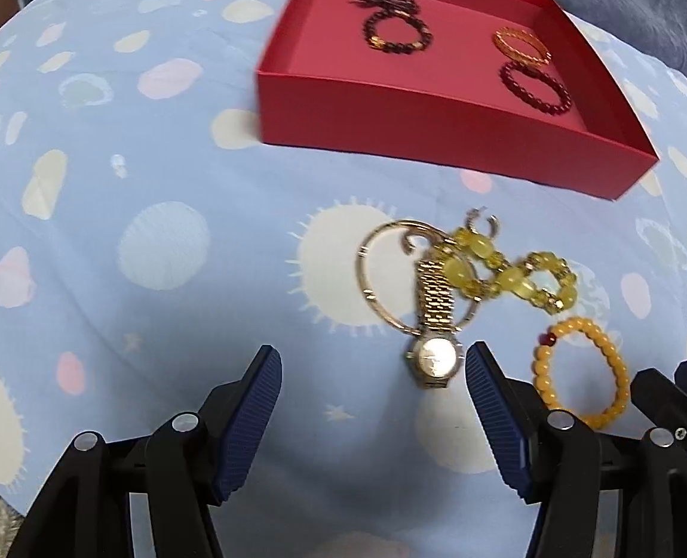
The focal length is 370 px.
<question>I'm wondering how far the spot at 530,69 is from the spot at 322,250. Use centimetres. Answer in JSON.</question>
<answer>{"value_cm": 24.2}</answer>
<question>Checking: how far is the spot at 238,123 from my camera right now? Use centimetres. Answer in JSON.</question>
<answer>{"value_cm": 19.1}</answer>
<question>Please report the distance between the lens and the spot at 530,69. Use centimetres. Answer in JSON.</question>
<answer>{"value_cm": 24.2}</answer>
<question>Estimate, in the real 3D scene, the distance from the spot at 447,99 to the spot at 680,149. Use centimetres. Answer in JSON.</question>
<answer>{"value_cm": 34.2}</answer>
<question>what is distance of the spot at 322,250 to the camera
Use centimetres. Answer in JSON.</question>
<answer>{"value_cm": 16.8}</answer>
<question>depth of the spot at 412,392
Use centimetres. Answer in JSON.</question>
<answer>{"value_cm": 14.7}</answer>
<question>am i right that the spot at 680,149 is further from camera than the spot at 595,366
Answer in JSON.</question>
<answer>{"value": true}</answer>
